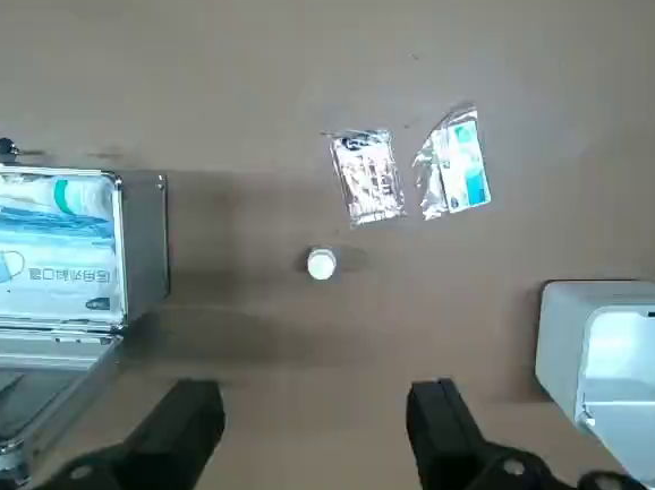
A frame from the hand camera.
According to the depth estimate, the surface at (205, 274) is 22 in from the camera.
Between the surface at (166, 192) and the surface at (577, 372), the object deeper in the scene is the surface at (166, 192).
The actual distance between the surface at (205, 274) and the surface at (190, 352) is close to 4 in.
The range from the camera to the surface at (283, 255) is 22 in.
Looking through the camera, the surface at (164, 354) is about 23 in away.
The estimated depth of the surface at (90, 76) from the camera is 20 in.
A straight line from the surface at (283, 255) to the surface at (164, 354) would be 8 in long.
